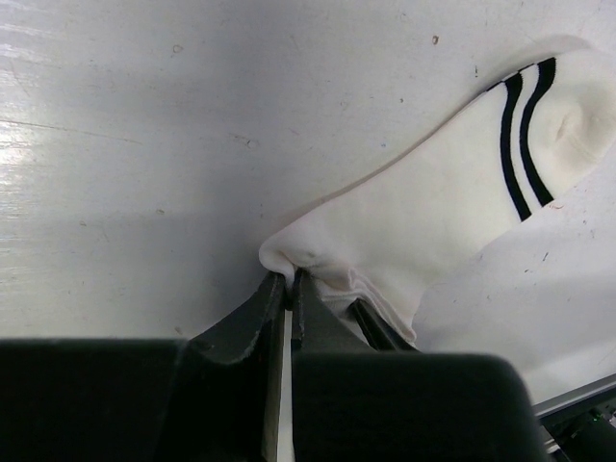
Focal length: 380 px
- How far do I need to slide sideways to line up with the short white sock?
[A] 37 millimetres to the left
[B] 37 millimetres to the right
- B
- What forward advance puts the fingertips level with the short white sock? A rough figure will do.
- 20 millimetres
